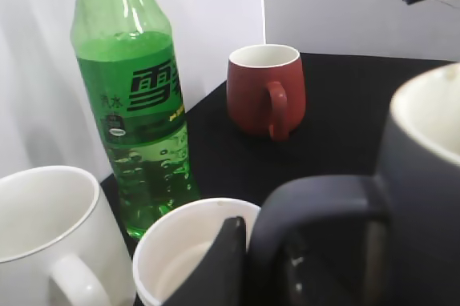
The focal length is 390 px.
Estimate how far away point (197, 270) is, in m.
0.09
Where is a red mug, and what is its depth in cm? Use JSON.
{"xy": [265, 78], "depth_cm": 40.8}
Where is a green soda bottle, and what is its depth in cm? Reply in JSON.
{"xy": [123, 44], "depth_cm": 23.0}
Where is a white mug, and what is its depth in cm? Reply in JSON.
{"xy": [64, 292], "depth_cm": 18.5}
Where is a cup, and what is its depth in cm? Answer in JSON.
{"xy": [178, 240], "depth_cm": 21.4}
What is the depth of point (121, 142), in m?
0.26
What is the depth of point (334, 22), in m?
0.65
